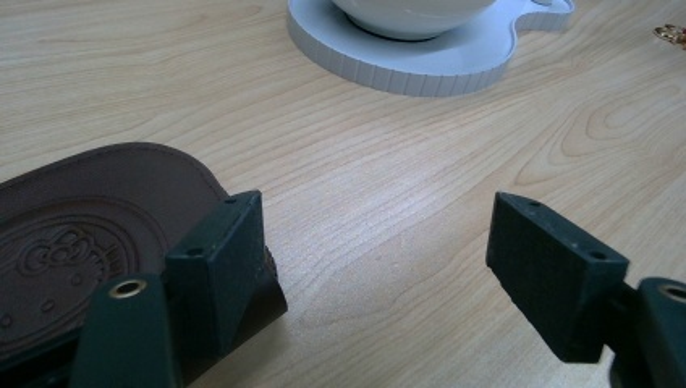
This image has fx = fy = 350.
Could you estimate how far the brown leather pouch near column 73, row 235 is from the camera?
10.3 cm.
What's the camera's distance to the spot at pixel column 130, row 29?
22.5 cm.
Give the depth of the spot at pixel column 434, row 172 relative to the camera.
17.8 cm.
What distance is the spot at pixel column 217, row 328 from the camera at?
6.7 cm.
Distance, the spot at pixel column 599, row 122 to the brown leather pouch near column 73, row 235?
27.9 cm.
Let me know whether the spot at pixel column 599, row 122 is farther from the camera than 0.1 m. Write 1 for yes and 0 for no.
1
